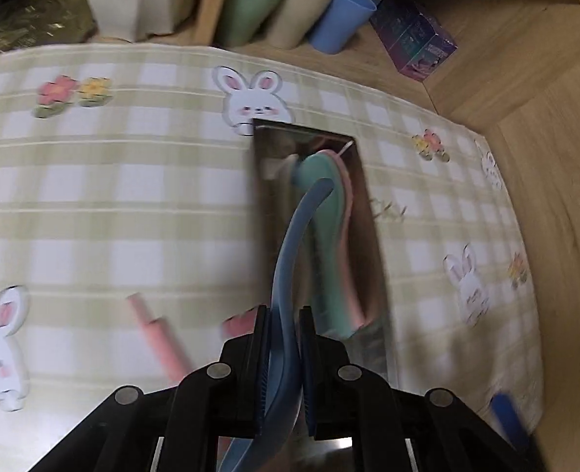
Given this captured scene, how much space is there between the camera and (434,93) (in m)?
0.470

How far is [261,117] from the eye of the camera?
271mm

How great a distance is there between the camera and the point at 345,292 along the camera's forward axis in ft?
0.728

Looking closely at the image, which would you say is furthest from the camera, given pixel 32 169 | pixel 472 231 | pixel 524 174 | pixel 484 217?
pixel 524 174

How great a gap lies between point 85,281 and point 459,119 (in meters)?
0.581

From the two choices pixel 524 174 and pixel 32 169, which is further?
pixel 524 174

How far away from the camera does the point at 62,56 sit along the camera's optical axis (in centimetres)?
20.5

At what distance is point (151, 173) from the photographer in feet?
0.692

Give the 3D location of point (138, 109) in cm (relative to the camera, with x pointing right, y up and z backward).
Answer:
(-13.2, 11.1, -22.2)

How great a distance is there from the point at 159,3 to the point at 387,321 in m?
0.377

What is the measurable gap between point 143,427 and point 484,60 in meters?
0.576

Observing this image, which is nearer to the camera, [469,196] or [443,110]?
[469,196]

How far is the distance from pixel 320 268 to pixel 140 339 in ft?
0.461

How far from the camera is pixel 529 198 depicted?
417mm

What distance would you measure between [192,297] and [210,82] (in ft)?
0.675

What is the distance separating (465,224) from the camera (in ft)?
1.159

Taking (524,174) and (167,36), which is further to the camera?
(524,174)

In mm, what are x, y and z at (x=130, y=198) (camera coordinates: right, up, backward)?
(-117, 28, -198)

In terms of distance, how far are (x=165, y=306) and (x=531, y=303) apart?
544mm

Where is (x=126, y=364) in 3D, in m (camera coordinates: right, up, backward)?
(-0.105, -0.083, -0.162)

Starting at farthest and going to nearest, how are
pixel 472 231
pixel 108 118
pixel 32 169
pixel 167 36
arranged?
pixel 472 231, pixel 167 36, pixel 108 118, pixel 32 169

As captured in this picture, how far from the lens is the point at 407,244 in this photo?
0.292m

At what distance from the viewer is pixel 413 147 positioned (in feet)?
1.173
